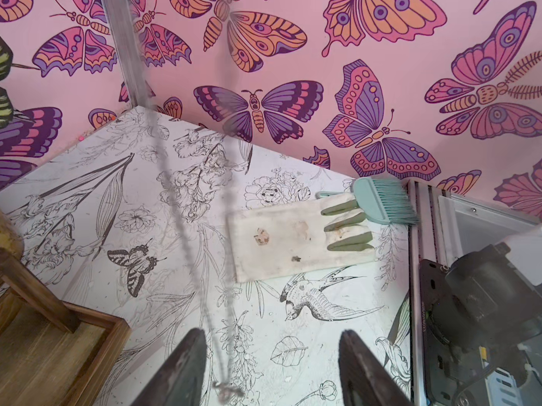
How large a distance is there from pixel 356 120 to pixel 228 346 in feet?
1.52

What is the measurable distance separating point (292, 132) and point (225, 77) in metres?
0.20

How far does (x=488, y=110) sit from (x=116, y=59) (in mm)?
808

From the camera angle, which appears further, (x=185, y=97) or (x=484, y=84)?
(x=185, y=97)

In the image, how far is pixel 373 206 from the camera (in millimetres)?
517

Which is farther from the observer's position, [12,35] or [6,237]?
[12,35]

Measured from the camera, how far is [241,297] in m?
0.38

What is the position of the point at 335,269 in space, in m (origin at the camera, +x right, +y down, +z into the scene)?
(0.106, 0.102, 0.425)

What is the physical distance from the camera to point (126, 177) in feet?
1.69

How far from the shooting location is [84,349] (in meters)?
0.32

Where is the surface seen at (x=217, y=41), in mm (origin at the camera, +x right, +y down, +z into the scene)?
(-115, -328, 555)

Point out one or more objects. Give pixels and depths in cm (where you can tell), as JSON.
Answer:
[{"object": "desk", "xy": [96, 211], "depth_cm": 45.7}, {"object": "necklace", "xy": [228, 391]}]

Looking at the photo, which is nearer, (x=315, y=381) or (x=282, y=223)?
(x=315, y=381)

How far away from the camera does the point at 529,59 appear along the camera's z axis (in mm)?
386

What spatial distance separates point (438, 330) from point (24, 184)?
71.5 centimetres

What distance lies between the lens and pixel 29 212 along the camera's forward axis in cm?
44.0

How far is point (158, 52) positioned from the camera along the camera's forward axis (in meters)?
0.63

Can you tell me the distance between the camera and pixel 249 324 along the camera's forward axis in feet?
1.17
